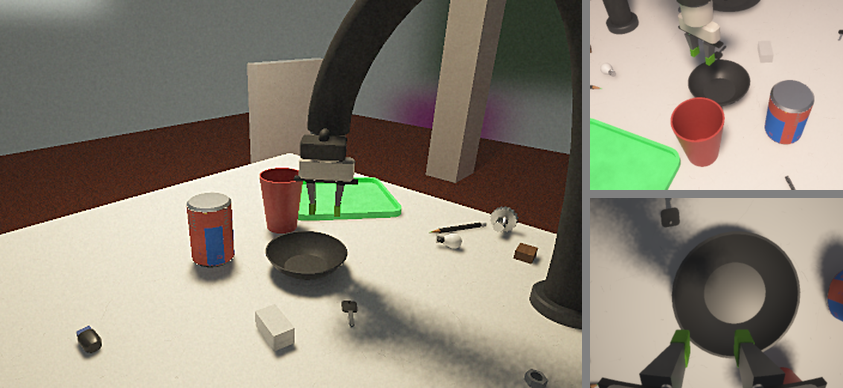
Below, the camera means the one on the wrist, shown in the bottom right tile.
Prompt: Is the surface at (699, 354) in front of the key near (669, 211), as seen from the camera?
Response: no

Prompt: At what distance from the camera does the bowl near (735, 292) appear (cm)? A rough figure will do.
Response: roughly 21cm

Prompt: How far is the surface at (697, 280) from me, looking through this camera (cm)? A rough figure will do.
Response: roughly 20cm

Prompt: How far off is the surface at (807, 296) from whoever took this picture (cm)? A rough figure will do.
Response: roughly 22cm

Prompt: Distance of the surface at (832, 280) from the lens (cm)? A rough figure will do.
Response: roughly 21cm

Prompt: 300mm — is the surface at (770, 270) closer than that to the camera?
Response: yes

